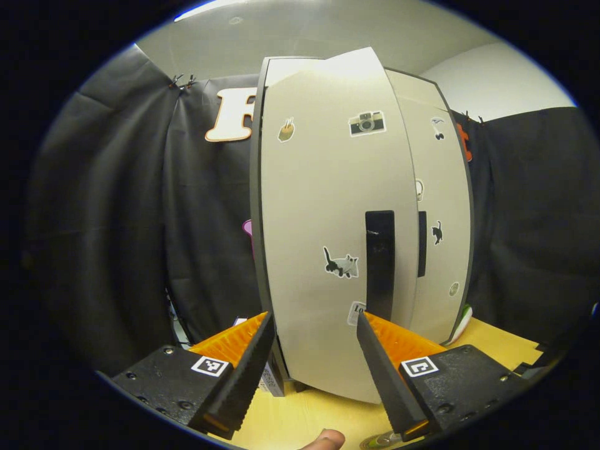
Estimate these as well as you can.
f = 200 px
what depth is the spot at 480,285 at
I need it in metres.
Maybe 0.78 metres.
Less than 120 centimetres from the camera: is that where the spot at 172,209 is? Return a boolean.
true
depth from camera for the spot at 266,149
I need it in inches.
Estimated at 13 inches.
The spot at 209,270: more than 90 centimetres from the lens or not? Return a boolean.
false
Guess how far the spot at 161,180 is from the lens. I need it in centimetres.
I'd estimate 58 centimetres.
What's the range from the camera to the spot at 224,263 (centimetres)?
Estimated at 68 centimetres.
